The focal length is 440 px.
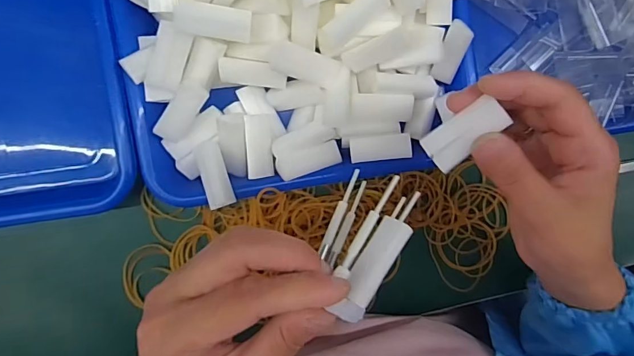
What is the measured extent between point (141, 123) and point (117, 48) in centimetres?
5.2

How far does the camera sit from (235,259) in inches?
7.94

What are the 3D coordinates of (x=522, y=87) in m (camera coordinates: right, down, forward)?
(0.099, -0.044, 0.196)

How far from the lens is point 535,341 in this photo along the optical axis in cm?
31.7

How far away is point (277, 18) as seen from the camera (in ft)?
0.93

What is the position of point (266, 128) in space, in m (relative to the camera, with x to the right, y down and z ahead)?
(-0.035, -0.036, 0.320)

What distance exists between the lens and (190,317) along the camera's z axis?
0.644ft

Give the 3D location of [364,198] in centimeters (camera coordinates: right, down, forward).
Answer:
(3.8, 1.5, 33.4)

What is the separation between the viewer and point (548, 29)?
30.8cm

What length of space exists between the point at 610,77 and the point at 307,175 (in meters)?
0.24

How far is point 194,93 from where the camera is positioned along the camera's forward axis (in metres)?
0.31

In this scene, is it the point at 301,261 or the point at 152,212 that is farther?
the point at 152,212

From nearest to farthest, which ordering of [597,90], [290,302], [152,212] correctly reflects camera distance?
[290,302] < [597,90] < [152,212]

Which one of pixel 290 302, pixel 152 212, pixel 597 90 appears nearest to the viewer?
pixel 290 302

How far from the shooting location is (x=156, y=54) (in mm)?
295

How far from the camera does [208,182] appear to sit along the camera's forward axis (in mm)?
315

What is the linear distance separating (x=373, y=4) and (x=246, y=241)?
0.17 metres

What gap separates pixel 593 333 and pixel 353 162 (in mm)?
192

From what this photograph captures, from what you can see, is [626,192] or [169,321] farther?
[626,192]

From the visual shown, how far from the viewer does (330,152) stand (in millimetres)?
323

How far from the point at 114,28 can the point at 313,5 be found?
140mm

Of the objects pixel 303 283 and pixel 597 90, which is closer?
pixel 303 283

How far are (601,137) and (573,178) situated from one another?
0.03 m
